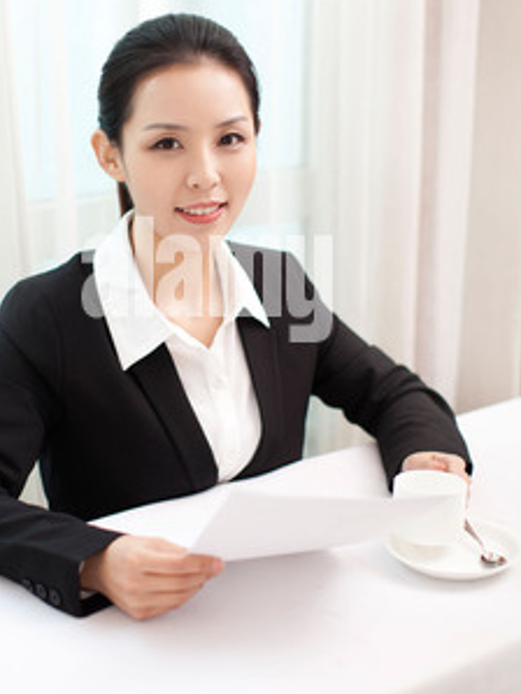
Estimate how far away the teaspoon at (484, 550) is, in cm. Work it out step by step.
Edges: (464, 522), (506, 563)
Physical size across the view ≈ 6.0 cm
Size in the image = √((506 - 464)² + (563 - 522)²) = 59 px
Focal length ≈ 1060 px
Distance = focal length × physical size / size in the image = 1060 × 6.0 / 59 = 107.8 cm
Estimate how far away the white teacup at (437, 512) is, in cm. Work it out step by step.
Edges: (430, 470), (430, 549)
Physical size across the view ≈ 8.1 cm
Size in the image = 549 - 470 = 79 px
Distance = focal length × physical size / size in the image = 1060 × 8.1 / 79 = 108.7 cm
